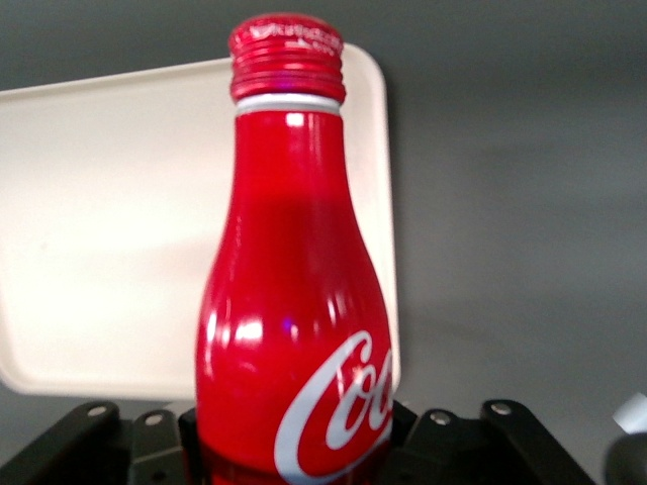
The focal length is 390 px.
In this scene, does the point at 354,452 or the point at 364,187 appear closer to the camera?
the point at 354,452

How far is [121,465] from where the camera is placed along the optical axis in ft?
0.300

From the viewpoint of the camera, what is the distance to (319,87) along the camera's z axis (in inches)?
3.94

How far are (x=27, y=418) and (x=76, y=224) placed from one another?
0.692 ft

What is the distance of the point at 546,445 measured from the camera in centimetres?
8.5

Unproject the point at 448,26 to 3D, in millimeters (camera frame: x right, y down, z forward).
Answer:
(83, -149, 266)

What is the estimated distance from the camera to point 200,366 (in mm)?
99

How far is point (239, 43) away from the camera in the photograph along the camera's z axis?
10.0 cm

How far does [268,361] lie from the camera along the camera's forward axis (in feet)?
0.295

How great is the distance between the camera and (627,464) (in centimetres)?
28.3

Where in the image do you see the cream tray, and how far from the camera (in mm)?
[102, 222], 336 mm

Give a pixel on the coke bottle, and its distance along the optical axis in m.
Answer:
(293,333), 0.091 m

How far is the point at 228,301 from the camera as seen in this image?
0.320ft

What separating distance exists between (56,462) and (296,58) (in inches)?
4.22

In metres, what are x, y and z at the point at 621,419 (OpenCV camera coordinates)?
(0.215, 0.130, 0.283)

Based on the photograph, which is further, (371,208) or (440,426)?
(371,208)

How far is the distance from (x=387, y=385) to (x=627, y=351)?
0.265 metres

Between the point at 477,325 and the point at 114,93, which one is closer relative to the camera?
the point at 477,325

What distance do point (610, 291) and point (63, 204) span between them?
17.45 inches
